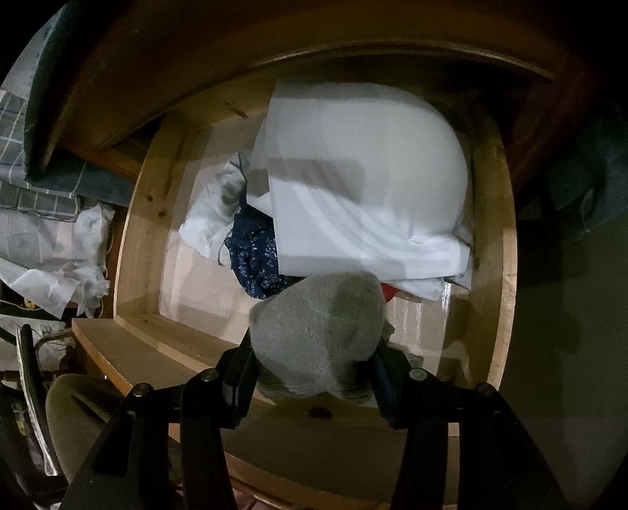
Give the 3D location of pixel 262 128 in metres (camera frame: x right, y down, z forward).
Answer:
(-0.034, -0.091, 0.139)

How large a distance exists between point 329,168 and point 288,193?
0.024 m

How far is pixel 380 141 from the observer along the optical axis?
0.107 m

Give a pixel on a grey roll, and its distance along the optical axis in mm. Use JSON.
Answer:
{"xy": [318, 334], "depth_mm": 87}

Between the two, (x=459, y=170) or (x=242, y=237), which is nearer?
(x=459, y=170)

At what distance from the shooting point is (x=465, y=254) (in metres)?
0.142

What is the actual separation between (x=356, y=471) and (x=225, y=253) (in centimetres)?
19.8

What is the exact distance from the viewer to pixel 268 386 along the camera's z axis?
96 mm

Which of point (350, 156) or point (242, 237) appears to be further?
point (242, 237)

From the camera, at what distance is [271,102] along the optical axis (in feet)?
0.355

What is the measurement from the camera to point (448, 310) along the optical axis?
16.8 centimetres

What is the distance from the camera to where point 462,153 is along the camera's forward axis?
0.402 feet

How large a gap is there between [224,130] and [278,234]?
25.3 centimetres

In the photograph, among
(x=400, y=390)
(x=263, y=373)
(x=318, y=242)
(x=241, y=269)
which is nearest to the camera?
(x=400, y=390)

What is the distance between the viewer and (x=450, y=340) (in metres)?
0.164

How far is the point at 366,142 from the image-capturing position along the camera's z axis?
0.354 feet

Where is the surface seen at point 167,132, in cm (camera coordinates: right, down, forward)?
(-19.4, -17.7, 24.0)

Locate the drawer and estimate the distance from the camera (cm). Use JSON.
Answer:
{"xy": [495, 255], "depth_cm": 11.6}

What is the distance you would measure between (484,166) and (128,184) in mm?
412
